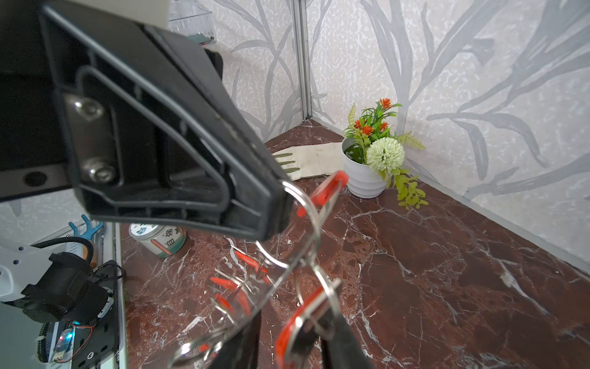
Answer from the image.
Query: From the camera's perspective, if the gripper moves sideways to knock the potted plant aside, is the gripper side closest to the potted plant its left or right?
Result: right
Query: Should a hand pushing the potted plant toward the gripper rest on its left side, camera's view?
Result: no
